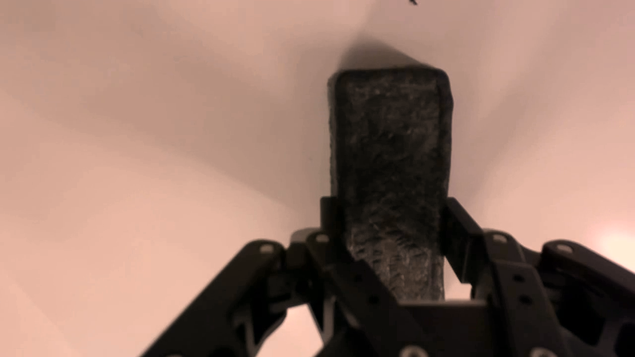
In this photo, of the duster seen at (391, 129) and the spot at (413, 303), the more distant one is the duster seen at (391, 129).
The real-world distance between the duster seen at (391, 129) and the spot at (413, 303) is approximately 3 inches.
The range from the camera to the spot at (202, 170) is 8 inches.
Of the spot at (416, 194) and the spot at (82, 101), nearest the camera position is the spot at (416, 194).
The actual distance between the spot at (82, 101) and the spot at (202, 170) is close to 3 inches.
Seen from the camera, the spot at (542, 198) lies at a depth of 7 inches.
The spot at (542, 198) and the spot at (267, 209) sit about 5 inches from each other.
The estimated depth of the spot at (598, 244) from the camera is 7 inches.
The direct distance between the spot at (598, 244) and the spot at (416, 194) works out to 4 inches.
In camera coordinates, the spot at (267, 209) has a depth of 8 inches.
